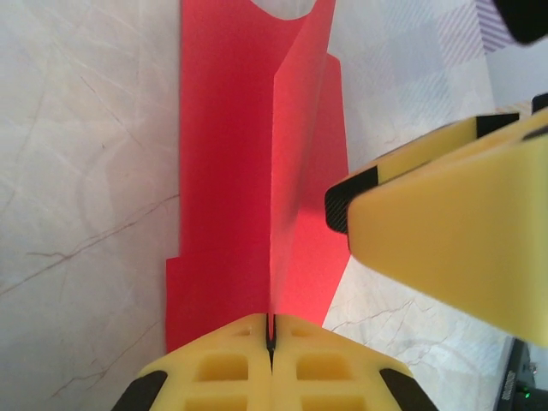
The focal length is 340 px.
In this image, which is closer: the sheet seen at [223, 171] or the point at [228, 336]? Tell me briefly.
Should be the point at [228, 336].
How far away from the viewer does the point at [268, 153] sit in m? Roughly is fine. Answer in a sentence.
The point at [268, 153] sits about 0.13 meters away.
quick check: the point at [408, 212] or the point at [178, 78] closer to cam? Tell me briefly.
the point at [408, 212]
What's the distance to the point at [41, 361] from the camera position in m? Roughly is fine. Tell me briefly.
Approximately 0.07 meters.
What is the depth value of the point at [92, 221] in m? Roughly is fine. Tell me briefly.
0.08 meters.
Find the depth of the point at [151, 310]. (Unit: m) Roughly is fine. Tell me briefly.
Close to 0.09 meters.
